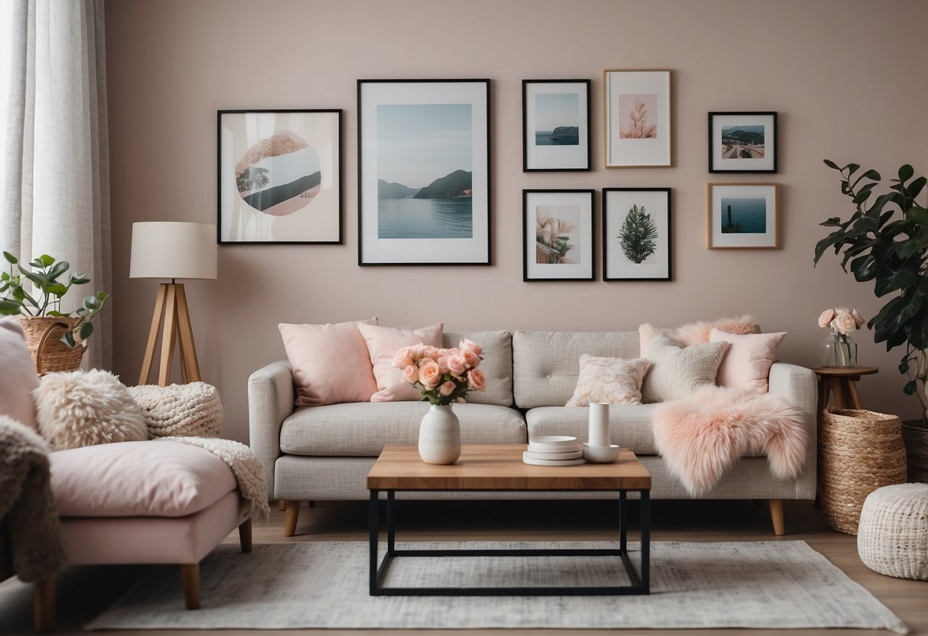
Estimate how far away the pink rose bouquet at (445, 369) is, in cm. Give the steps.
Edges: (393, 362), (481, 362)
True size ≈ 29.6 cm
Size in the image = 481 - 393 = 88 px
Focal length ≈ 770 px
Depth = focal length × true size / size in the image = 770 × 29.6 / 88 = 259.0 cm
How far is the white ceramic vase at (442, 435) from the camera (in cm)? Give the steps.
Edges: (439, 405), (439, 465)
True size ≈ 19.9 cm
Size in the image = 465 - 405 = 60 px
Depth = focal length × true size / size in the image = 770 × 19.9 / 60 = 255.4 cm
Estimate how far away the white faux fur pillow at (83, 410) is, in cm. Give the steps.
Edges: (35, 413), (143, 413)
True size ≈ 36.1 cm
Size in the image = 143 - 35 = 108 px
Depth = focal length × true size / size in the image = 770 × 36.1 / 108 = 257.4 cm
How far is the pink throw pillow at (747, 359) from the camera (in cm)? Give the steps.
Edges: (709, 337), (785, 336)
True size ≈ 34.7 cm
Size in the image = √((785 - 709)² + (337 - 336)²) = 76 px
Depth = focal length × true size / size in the image = 770 × 34.7 / 76 = 351.6 cm
